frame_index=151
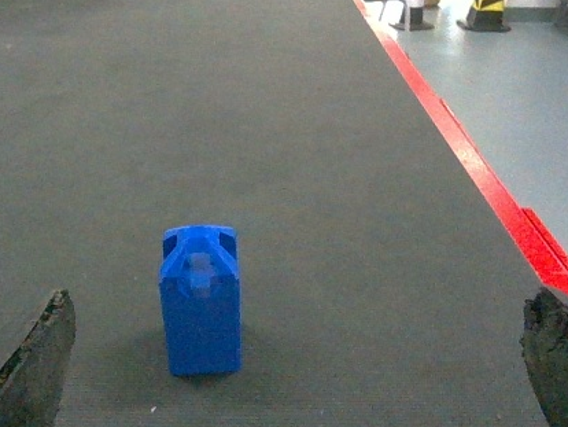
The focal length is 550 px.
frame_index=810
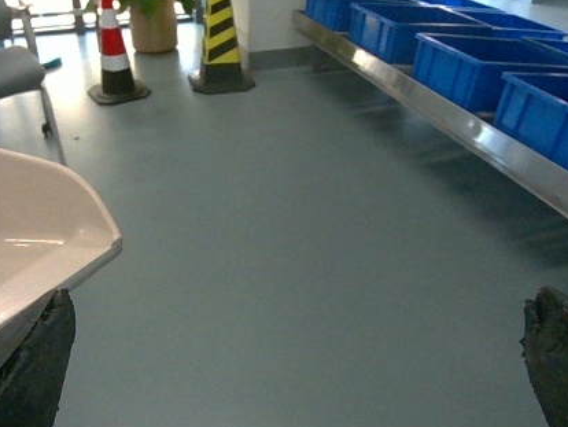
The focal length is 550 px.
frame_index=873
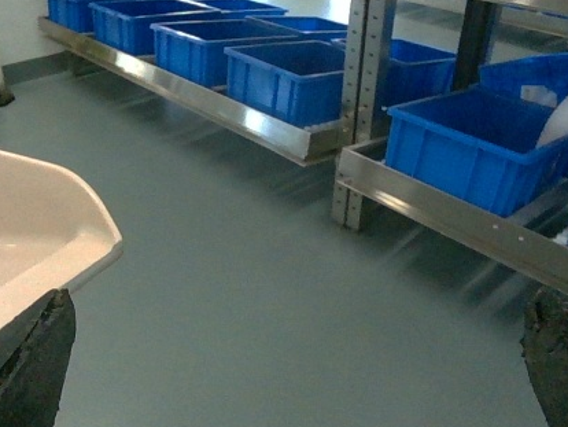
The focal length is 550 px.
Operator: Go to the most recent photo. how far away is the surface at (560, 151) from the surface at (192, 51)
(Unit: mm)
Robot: 1307 mm
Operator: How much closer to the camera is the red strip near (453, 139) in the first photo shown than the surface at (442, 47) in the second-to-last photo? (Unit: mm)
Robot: 1274 mm
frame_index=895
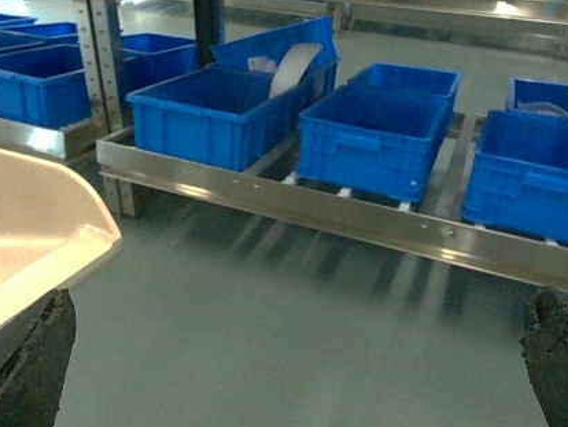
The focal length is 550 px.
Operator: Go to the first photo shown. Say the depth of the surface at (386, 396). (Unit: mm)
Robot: 343 mm
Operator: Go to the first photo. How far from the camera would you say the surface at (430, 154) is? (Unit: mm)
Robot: 626 mm
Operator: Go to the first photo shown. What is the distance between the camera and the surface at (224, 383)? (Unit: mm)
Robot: 343 mm
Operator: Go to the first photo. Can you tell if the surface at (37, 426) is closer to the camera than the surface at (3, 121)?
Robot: Yes
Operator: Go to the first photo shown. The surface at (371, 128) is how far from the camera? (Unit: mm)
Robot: 681 mm
